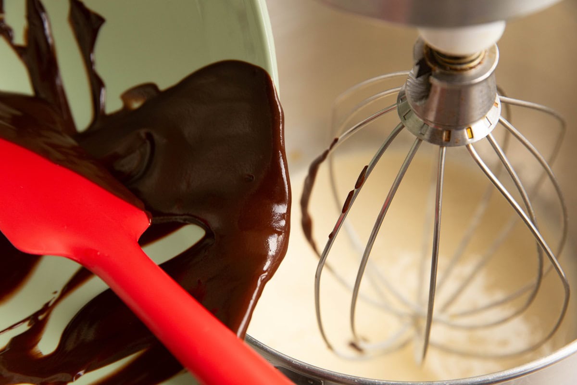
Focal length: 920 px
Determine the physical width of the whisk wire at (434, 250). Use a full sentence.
The breadth of the whisk wire at (434, 250) is about 0.2 centimeters.
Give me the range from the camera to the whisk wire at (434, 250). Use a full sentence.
Relative to the camera, the whisk wire at (434, 250) sits at a depth of 34.8 centimeters.
